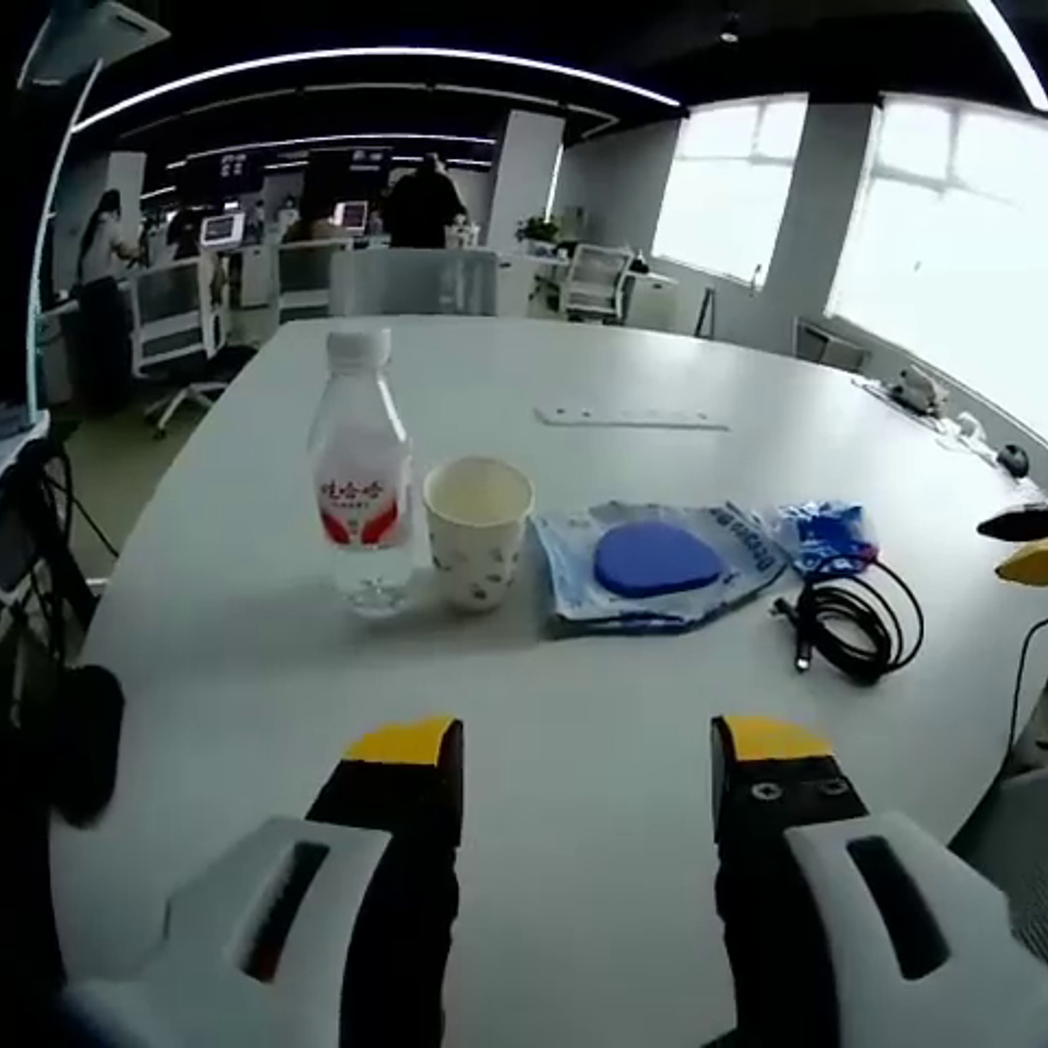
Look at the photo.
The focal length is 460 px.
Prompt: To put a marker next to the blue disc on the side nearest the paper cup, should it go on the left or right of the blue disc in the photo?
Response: Left

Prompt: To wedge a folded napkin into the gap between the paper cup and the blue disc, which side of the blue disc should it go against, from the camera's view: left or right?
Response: Left

